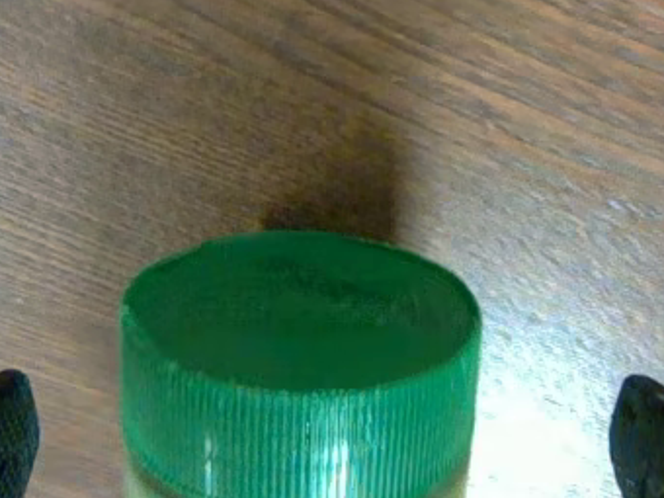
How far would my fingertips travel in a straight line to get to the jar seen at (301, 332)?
13 millimetres

